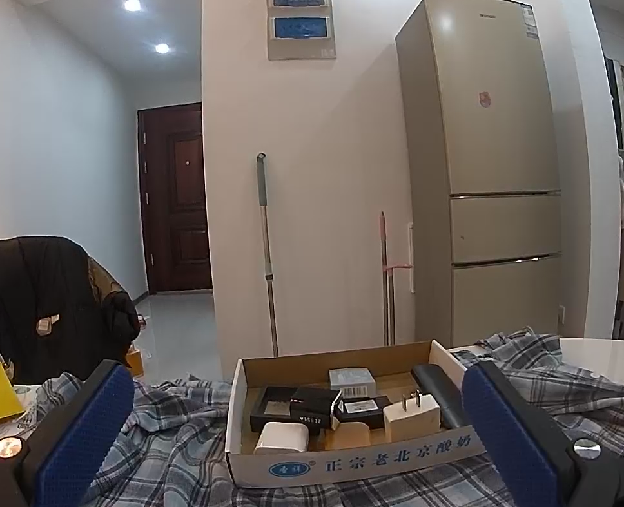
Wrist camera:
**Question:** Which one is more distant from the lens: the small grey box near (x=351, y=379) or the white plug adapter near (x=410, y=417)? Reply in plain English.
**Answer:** I think the small grey box.

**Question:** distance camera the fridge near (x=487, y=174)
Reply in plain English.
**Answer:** Its depth is about 132 centimeters.

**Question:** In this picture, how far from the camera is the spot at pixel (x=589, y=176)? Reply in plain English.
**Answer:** Approximately 143 centimeters.

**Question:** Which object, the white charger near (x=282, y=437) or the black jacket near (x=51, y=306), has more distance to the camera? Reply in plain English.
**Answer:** Farther: the black jacket

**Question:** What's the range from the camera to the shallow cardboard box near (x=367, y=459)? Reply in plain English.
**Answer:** 28 centimeters.

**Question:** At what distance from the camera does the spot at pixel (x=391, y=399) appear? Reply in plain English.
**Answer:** Its depth is about 40 centimeters.

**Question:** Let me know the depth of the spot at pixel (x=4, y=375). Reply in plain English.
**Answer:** Looks like 38 centimeters.

